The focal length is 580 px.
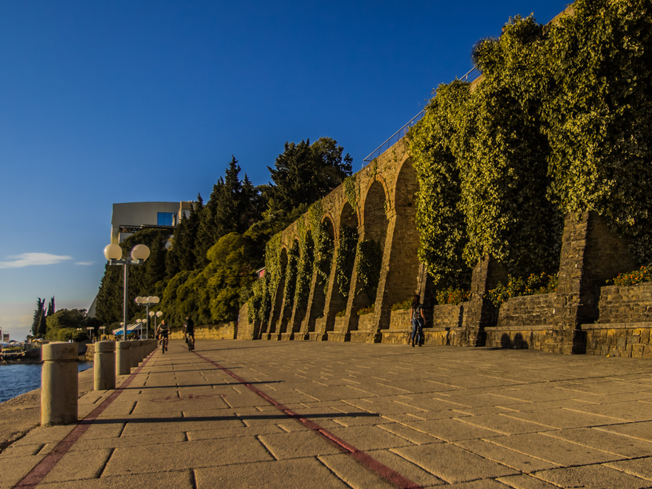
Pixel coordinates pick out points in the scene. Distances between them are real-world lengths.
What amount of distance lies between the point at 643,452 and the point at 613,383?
4.12 metres

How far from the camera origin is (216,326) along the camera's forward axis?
56.3m

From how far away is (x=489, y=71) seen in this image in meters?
16.5

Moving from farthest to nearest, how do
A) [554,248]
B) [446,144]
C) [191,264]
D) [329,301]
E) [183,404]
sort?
[191,264] > [329,301] > [446,144] > [554,248] > [183,404]

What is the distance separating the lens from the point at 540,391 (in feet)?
23.4

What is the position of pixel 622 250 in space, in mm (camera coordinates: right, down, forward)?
(7065, 146, 13147)

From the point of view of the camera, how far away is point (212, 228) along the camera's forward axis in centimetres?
7050

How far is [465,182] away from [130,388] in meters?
11.4

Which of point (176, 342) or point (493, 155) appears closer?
point (493, 155)

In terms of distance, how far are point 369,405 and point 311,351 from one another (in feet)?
44.0

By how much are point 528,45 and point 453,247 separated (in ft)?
22.8

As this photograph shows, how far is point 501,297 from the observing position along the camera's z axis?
16351 millimetres

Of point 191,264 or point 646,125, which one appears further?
point 191,264

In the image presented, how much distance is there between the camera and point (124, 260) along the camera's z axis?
15719 millimetres

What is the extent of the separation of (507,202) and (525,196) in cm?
53

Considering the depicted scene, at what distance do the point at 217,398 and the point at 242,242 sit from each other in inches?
1887

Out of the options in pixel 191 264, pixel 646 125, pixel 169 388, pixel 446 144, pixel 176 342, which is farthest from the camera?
pixel 191 264

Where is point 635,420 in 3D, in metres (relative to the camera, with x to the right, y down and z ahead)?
(2.83, 1.60, 4.99)

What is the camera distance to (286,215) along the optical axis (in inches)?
2398

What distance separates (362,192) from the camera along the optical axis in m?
27.5

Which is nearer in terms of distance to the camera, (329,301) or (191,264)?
(329,301)

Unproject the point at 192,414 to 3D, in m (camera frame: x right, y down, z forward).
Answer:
(-1.47, 1.92, 6.73)

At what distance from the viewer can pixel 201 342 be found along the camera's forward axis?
1890 inches
